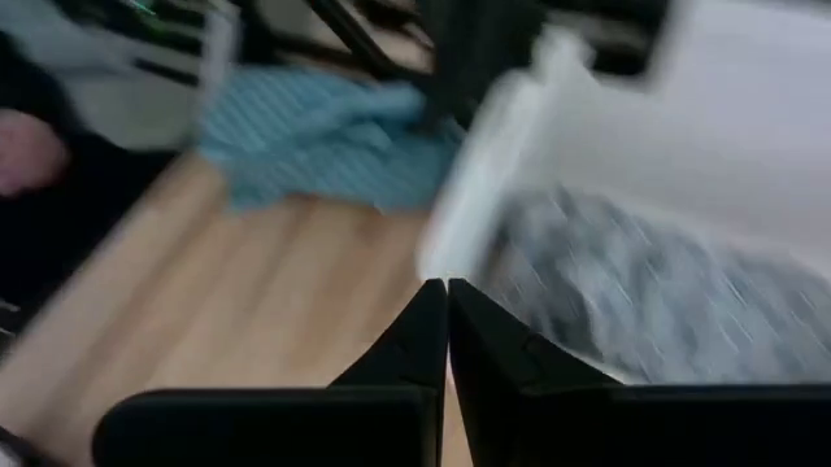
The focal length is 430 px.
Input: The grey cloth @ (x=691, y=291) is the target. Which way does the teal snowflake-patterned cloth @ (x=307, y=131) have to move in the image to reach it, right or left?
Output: Right
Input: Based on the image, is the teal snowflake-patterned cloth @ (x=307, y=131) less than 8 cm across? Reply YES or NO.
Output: NO
